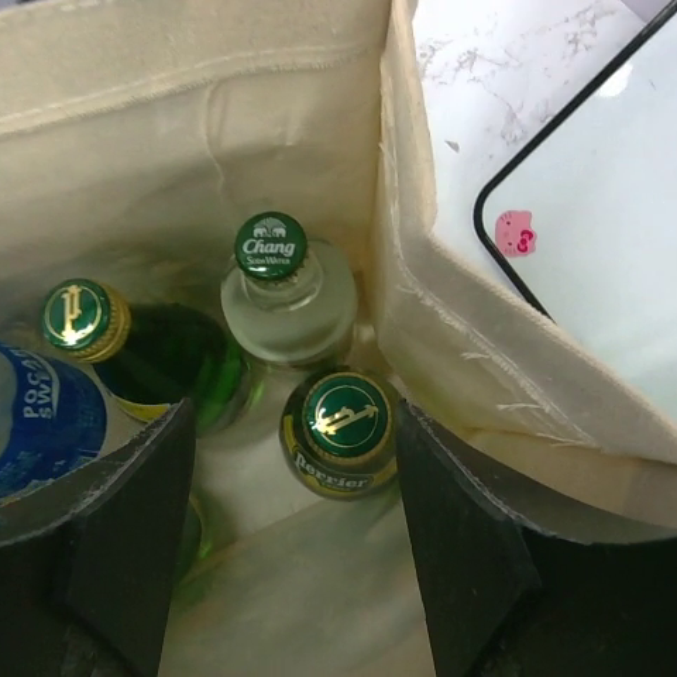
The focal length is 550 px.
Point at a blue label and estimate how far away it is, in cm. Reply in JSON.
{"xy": [57, 433], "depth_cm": 22.1}
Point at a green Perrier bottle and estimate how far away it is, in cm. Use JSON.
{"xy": [160, 353], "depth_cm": 23.5}
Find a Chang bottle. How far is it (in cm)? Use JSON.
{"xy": [289, 289], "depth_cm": 21.2}
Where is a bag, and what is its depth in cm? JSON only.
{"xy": [47, 141], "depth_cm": 14.8}
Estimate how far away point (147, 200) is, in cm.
18.0
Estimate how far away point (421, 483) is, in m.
0.118
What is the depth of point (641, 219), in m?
0.282
